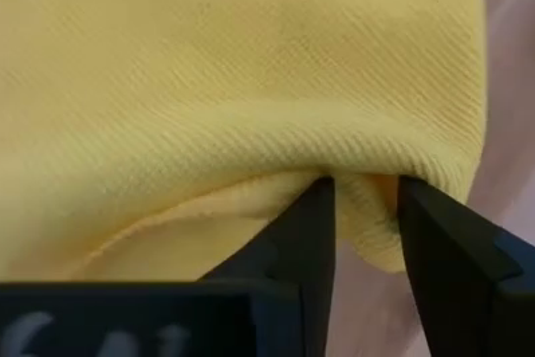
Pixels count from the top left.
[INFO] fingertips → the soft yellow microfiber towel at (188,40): 0.06 m
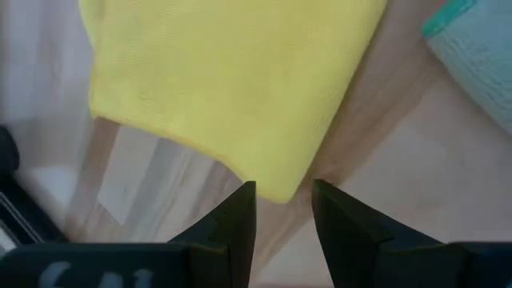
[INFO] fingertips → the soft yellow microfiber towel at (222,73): 0.09 m
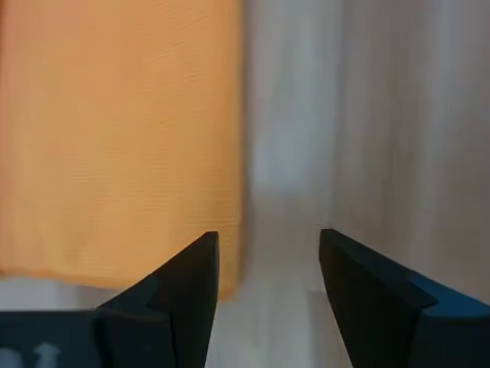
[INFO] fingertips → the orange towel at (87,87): 0.12 m
